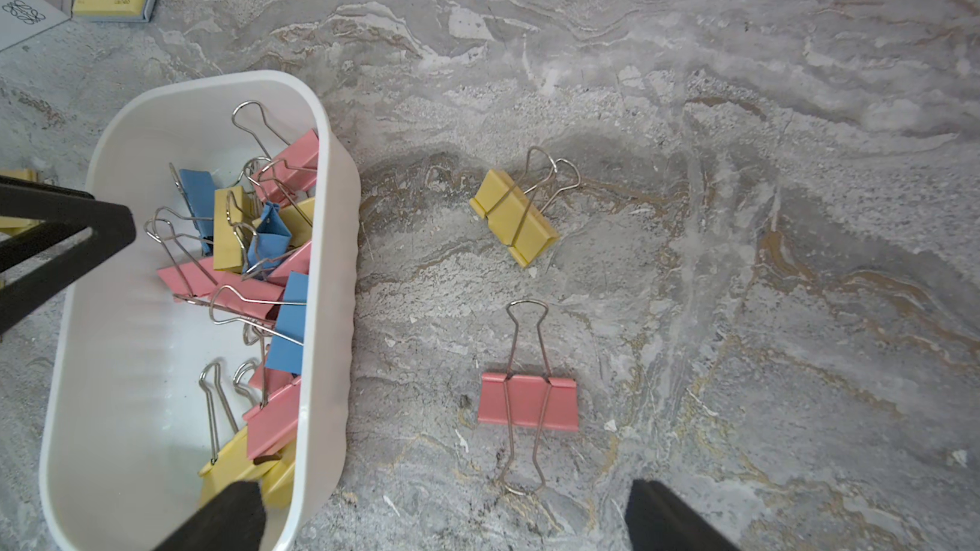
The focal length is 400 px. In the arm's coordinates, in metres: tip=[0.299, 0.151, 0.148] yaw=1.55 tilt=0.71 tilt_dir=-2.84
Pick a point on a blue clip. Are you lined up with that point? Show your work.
Blue clip: pixel (285, 356)
Going straight down, the gripper lands at: (509, 426)
Error right in the image ≈ -0.117 m
Error up in the image ≈ 0.032 m
Image right, in the arm's axes = (cos(yaw), sin(yaw)) = (cos(1.55), sin(1.55)) = (0.021, 1.000)
Image up, in the arm's axes = (-sin(yaw), cos(yaw)) = (-1.000, 0.021)
Move = error right × image right + error up × image up = -0.117 × (0.021, 1.000) + 0.032 × (-1.000, 0.021) = (-0.034, -0.116) m
Goal = tip + move = (0.299, 0.151) + (-0.034, -0.116) = (0.265, 0.035) m
Distance to move = √((-0.034)² + (-0.116)²) = 0.121 m
Lined up (within 0.02 m)? 0.121 ≥ 0.02, so no
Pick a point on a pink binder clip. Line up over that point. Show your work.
Pink binder clip: pixel (533, 401)
Going straight down, the gripper lands at: (509, 426)
Error right in the image ≈ 0.012 m
Error up in the image ≈ 0.011 m
Image right, in the arm's axes = (cos(yaw), sin(yaw)) = (cos(1.55), sin(1.55)) = (0.021, 1.000)
Image up, in the arm's axes = (-sin(yaw), cos(yaw)) = (-1.000, 0.021)
Move = error right × image right + error up × image up = 0.012 × (0.021, 1.000) + 0.011 × (-1.000, 0.021) = (-0.011, 0.012) m
Goal = tip + move = (0.299, 0.151) + (-0.011, 0.012) = (0.288, 0.163) m
Distance to move = √((-0.011)² + 0.012²) = 0.016 m
Lined up already (within 0.02 m)? 0.016 < 0.02, so yes
